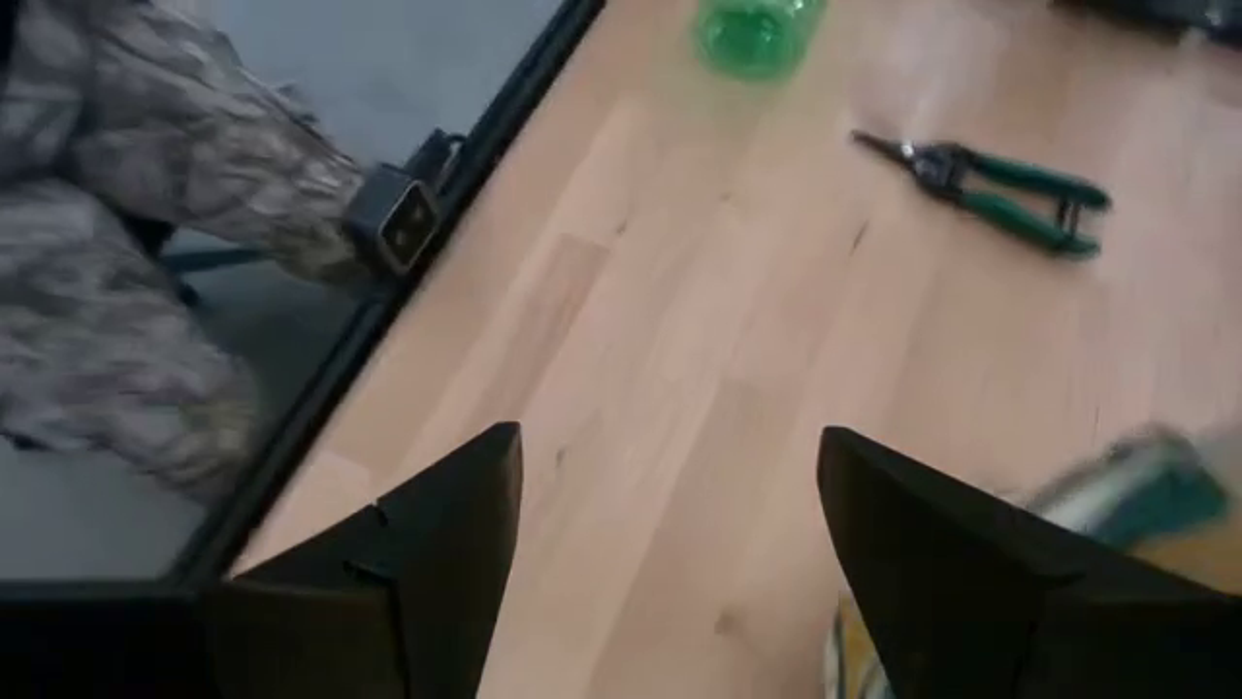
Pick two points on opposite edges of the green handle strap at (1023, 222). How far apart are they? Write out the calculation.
Actual span ≈ 8.7 cm
Edges: (962, 194), (1094, 256)
Span in pixels = √((1094 - 962)² + (256 - 194)²) = 146 px
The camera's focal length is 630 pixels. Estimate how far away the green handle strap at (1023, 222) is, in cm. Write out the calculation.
Depth = focal length · actual span / span in pixels = 630 · 8.7 / 146 = 37.5 cm
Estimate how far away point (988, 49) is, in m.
0.46
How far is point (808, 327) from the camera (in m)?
0.38
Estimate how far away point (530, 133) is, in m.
0.42
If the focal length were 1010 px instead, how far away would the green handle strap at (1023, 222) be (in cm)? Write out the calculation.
Depth = focal length · actual span / span in pixels = 1010 · 8.7 / 146 = 60.2 cm
